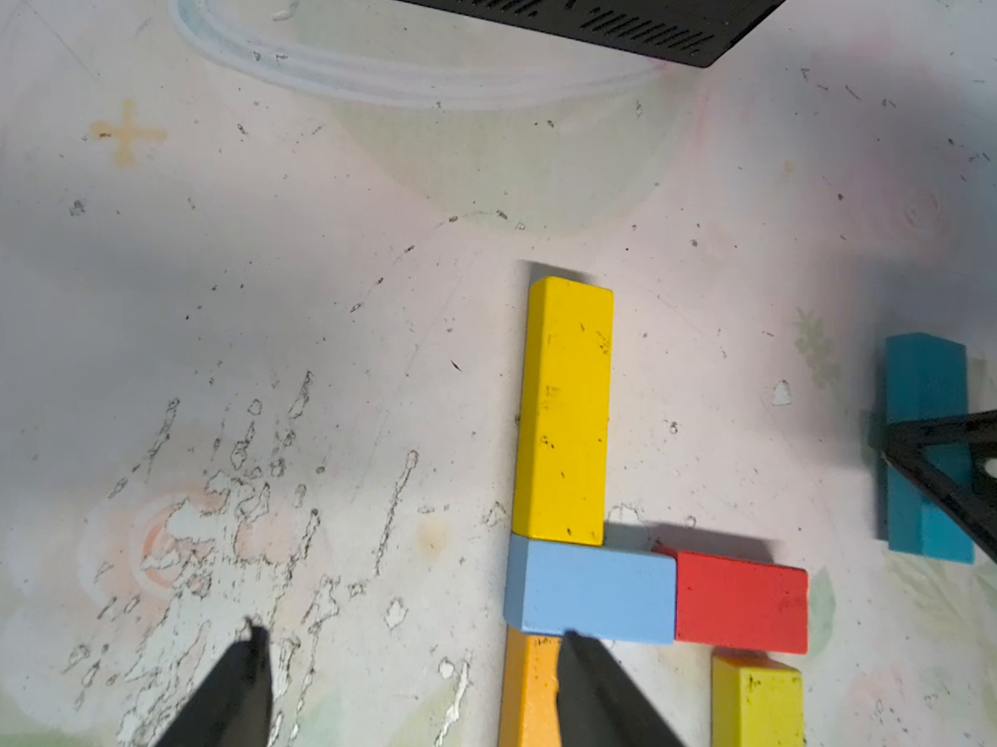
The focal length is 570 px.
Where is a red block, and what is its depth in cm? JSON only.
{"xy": [743, 603], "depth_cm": 21.3}
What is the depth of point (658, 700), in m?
0.213
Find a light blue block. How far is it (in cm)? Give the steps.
Position in the image: (602, 593)
Opposite edges: (506, 582), (676, 599)
Size in the image = sqrt((676 - 506)^2 + (599 - 582)^2) = 171 px
Actual size ≈ 6.3 cm
Depth = focal length * actual size / size in the image = 570 * 6.3 / 171 = 21.0 cm
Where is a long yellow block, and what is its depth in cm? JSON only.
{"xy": [528, 723], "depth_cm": 18.7}
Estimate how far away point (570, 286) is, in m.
0.218
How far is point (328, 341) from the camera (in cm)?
20.5
